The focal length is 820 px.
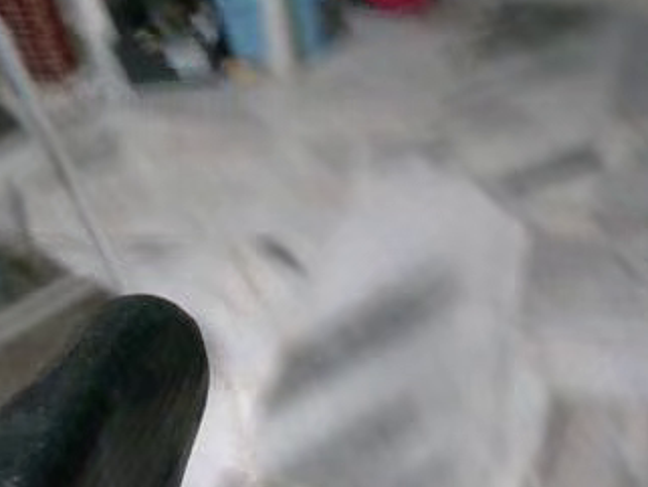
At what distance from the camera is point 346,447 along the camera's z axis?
3.145 ft

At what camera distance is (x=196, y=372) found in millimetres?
102

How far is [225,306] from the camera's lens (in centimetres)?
118.1

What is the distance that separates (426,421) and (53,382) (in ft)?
3.041

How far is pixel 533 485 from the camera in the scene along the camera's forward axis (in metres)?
0.879

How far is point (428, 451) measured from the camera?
0.935 meters

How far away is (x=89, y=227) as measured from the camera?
0.977m

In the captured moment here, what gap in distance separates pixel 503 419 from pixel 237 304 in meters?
0.422

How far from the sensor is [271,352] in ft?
3.598

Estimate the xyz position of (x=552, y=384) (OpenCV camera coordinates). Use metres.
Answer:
(0.282, 0.173, 0.981)

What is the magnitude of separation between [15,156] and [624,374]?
736 millimetres

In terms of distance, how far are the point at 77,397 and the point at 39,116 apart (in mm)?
895

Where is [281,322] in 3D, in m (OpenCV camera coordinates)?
(-0.056, 0.110, 1.139)

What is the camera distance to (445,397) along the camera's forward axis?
0.993m

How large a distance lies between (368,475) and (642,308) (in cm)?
43.4

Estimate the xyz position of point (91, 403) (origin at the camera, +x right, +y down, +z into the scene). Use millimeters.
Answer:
(-21, 14, 75)

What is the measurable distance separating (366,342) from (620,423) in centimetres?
34.0

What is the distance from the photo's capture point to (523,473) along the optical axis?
0.894 metres
